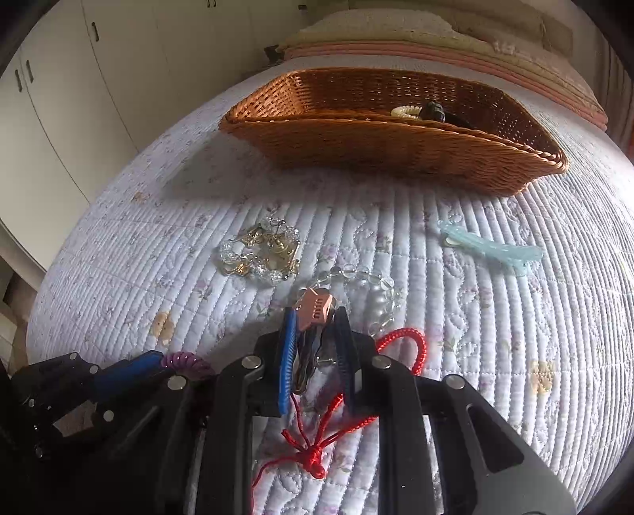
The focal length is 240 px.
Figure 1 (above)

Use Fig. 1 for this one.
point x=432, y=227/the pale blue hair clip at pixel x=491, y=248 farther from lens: Point x=432, y=227
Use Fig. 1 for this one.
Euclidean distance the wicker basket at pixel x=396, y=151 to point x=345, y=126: 4.4 centimetres
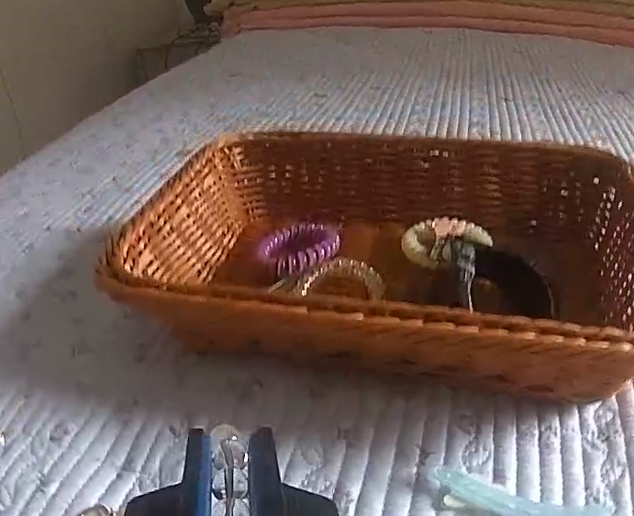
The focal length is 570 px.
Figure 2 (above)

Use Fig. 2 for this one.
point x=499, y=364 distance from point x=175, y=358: 17.0 centimetres
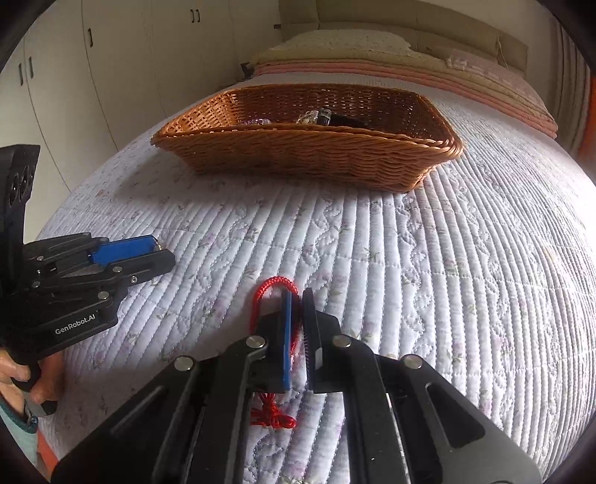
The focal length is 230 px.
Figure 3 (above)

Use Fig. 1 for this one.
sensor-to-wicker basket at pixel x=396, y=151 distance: 15.5 centimetres
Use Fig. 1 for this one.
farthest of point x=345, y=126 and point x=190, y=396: Point x=345, y=126
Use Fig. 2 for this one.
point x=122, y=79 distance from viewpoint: 177.8 centimetres
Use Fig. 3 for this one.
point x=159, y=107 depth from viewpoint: 105.0 centimetres
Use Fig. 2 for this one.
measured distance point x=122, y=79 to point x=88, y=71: 17.2 centimetres
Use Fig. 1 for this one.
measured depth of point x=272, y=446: 8.9 centimetres
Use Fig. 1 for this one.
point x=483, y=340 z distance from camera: 10.3 centimetres
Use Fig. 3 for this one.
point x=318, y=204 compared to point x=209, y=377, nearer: Point x=209, y=377
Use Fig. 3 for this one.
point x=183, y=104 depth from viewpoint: 122.4 centimetres
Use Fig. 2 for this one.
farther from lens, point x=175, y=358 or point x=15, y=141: Point x=15, y=141
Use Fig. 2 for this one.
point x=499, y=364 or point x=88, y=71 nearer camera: Point x=499, y=364
